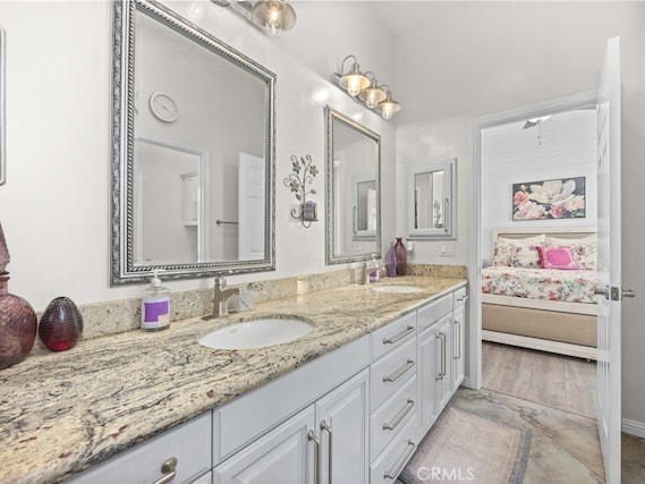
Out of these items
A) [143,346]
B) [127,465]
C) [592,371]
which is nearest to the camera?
[127,465]

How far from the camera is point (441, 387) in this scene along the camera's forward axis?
187cm

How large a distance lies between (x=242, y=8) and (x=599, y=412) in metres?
2.87

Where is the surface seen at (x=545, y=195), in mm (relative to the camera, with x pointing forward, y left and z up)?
(4585, -3331, 692)

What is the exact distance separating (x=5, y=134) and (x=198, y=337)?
0.75 metres

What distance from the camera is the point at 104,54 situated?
100 centimetres

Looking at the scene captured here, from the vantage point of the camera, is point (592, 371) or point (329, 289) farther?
point (592, 371)

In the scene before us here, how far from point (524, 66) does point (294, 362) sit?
2565 mm

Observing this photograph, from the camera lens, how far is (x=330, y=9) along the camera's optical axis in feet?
6.50

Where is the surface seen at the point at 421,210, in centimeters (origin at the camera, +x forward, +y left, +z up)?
(260, -83, 27)

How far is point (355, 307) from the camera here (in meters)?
1.38

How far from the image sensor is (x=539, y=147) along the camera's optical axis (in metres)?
4.58

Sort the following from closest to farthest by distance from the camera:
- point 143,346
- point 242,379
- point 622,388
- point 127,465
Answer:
1. point 127,465
2. point 242,379
3. point 143,346
4. point 622,388

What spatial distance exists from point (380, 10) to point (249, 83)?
1.68 m

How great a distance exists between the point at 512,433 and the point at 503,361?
1.19m

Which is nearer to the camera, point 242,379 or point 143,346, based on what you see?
point 242,379

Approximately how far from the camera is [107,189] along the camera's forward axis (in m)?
1.01

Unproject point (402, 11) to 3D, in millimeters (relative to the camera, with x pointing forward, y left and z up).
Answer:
(2485, -648, 1849)

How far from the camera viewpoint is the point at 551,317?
293 cm

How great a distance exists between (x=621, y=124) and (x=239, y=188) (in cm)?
227

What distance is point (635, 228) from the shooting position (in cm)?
183

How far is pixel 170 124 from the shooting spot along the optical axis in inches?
47.0

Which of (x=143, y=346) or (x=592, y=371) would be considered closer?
(x=143, y=346)
